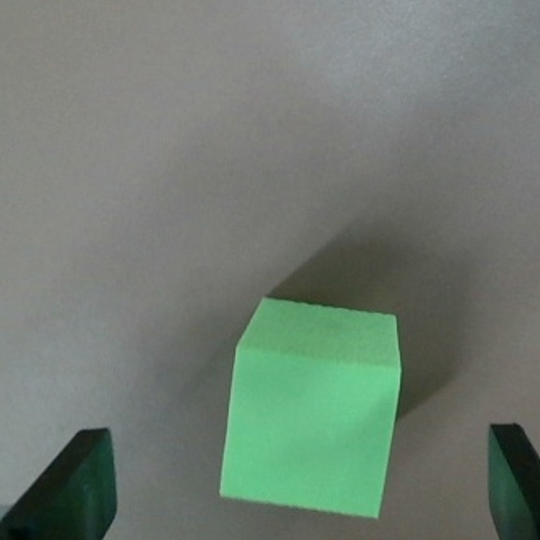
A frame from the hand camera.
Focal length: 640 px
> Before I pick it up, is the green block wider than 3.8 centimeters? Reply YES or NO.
YES.
